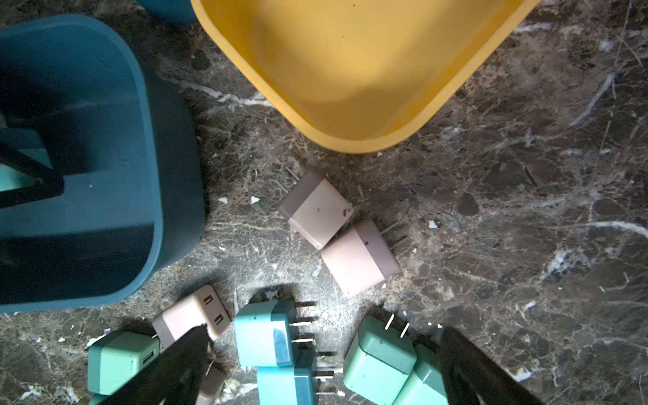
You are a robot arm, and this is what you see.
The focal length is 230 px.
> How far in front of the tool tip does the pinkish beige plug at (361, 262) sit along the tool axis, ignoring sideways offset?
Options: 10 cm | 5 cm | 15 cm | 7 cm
7 cm
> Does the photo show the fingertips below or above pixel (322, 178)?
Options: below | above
below
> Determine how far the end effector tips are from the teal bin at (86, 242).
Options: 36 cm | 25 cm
25 cm
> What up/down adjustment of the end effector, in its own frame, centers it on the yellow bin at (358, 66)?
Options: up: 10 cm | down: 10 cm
up: 10 cm
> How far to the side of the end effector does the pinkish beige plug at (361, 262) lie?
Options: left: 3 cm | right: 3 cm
right: 3 cm
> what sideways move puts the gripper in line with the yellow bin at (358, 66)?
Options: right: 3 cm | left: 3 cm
right: 3 cm
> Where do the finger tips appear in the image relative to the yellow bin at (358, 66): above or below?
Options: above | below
below
